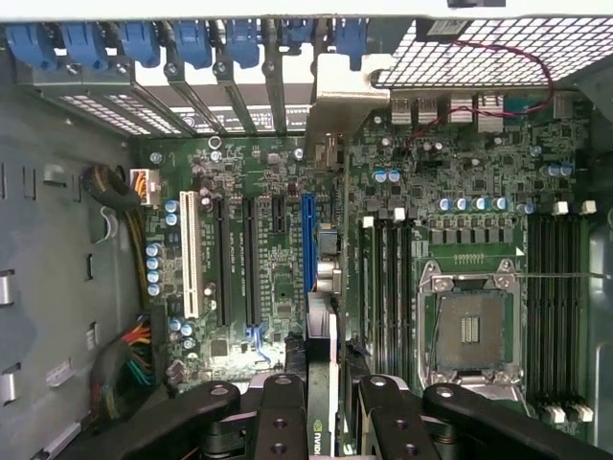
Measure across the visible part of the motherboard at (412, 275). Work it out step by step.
True span ≈ 31.4 cm
Edges: (150, 286), (586, 268)
Span in the image = sqrt((586 - 150)^2 + (286 - 268)^2) = 436 px
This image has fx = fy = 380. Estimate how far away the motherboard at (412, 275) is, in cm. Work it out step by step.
Depth = focal length * true span / span in the image = 380 * 31.4 / 436 = 27.4 cm
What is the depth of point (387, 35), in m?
0.147
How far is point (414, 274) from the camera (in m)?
0.271
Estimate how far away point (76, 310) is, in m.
0.194
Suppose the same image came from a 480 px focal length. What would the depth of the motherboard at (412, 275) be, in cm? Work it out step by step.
Depth = focal length * true span / span in the image = 480 * 31.4 / 436 = 34.6 cm
